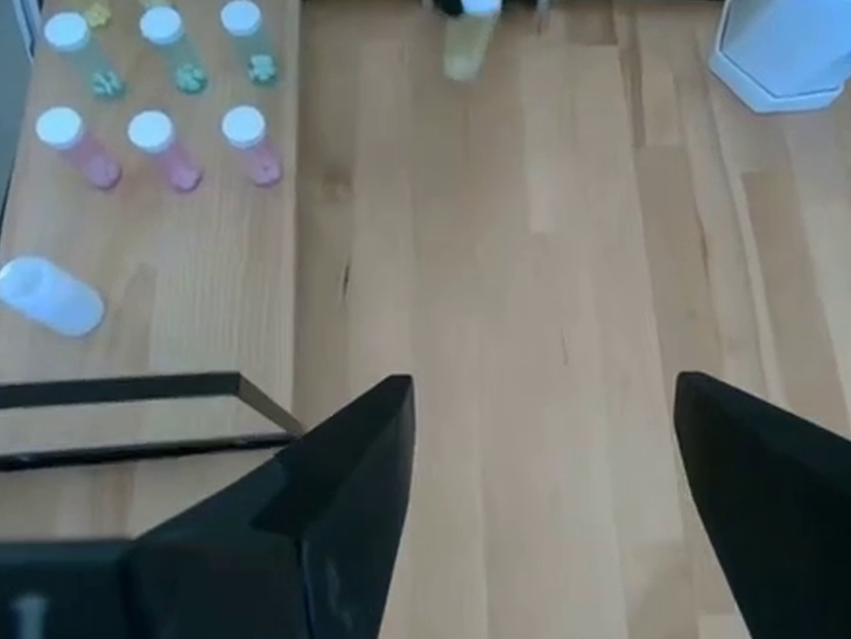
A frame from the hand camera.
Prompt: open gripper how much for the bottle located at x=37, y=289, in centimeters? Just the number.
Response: 3.3

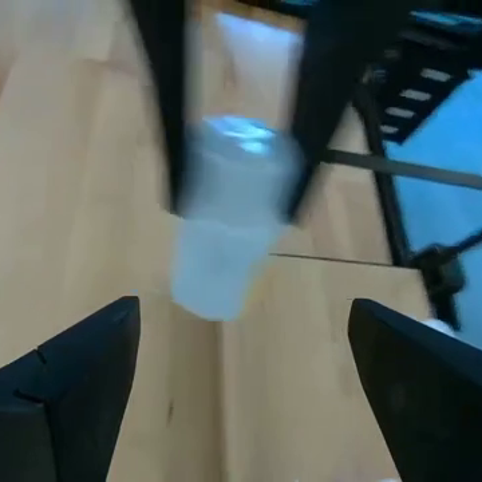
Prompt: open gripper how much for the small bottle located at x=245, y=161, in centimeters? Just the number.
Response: 3.3

